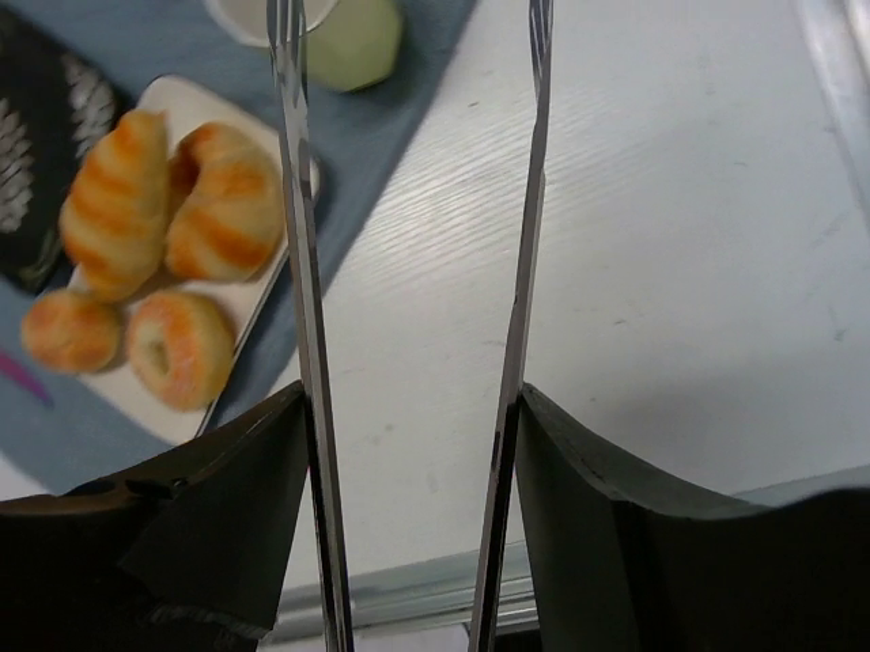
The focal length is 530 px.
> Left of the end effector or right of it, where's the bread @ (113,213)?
left
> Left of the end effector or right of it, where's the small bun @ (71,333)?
left
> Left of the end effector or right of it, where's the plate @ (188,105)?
left
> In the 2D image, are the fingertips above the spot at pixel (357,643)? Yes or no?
yes
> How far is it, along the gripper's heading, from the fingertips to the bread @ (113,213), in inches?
approx. 7.7 in
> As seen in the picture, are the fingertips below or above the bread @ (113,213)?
below
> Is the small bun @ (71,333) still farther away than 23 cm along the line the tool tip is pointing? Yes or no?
no
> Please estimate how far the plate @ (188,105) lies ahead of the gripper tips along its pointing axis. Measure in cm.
approx. 28.1 cm
